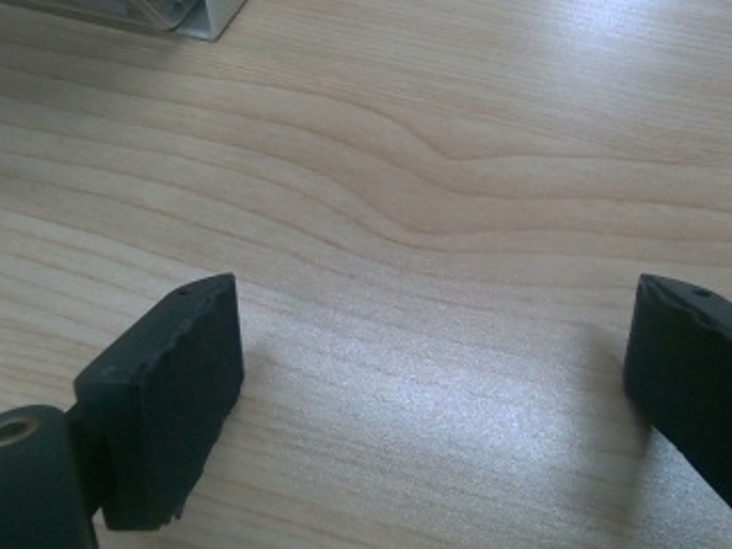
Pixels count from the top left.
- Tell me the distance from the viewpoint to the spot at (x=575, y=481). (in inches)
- Approx. 3.7 inches.
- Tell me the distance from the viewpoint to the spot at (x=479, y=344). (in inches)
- Approx. 4.3 inches.
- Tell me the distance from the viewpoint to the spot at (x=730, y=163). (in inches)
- Approx. 5.1 inches.
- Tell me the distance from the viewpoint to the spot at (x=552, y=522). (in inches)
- Approx. 3.6 inches.
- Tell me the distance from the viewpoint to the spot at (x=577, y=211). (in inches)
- Approx. 4.9 inches.
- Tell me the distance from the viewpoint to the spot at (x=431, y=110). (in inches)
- Approx. 5.5 inches.
